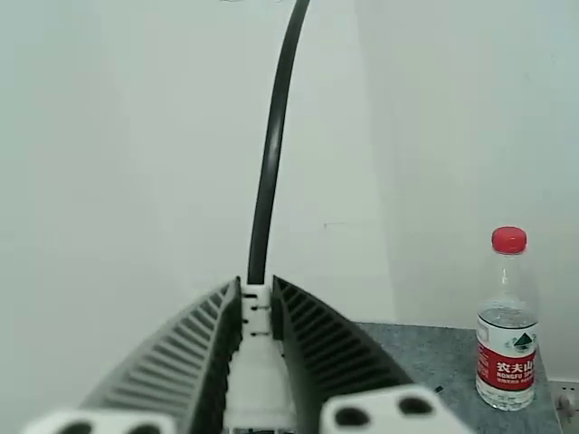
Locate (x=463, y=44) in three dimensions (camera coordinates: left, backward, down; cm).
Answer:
(-20.7, -48.1, -20.5)

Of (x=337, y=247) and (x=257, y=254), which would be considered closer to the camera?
(x=257, y=254)

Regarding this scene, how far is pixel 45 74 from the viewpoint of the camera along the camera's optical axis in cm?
50.2

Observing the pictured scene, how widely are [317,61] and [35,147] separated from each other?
0.36 metres

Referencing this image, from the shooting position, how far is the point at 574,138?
49.5cm

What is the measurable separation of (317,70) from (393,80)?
0.10 metres

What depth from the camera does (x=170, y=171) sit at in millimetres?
642

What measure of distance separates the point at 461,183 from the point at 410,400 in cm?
52.5

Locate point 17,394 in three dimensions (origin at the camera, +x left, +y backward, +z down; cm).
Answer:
(32.9, -49.7, 21.4)

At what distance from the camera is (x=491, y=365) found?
0.44 meters

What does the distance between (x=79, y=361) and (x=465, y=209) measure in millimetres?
578

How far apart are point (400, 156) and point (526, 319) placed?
25.0 cm

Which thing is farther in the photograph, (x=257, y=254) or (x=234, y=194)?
(x=234, y=194)

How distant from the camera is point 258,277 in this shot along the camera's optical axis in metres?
0.14

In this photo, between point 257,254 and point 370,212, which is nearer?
point 257,254

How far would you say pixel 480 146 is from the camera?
52.6 cm

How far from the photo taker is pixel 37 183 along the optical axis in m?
0.50

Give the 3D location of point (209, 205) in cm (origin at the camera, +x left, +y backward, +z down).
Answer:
(12.4, -65.5, -2.2)

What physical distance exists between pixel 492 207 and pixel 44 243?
0.58m

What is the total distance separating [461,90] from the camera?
507 mm

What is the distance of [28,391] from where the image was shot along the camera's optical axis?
50.9 cm
